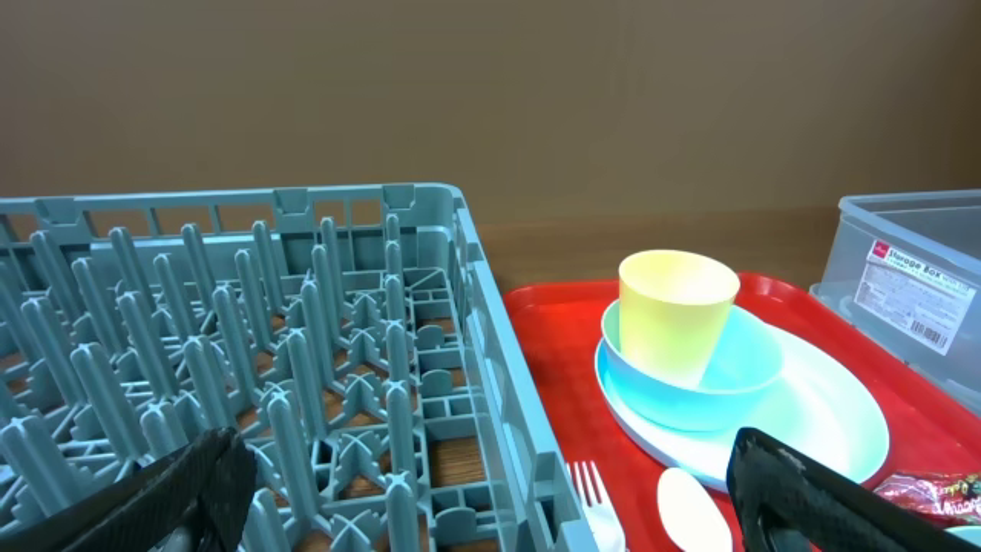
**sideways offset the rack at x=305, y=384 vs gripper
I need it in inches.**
4.3 left

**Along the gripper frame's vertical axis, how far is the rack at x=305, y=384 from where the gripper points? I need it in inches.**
4.5 down

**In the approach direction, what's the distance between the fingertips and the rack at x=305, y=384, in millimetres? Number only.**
165

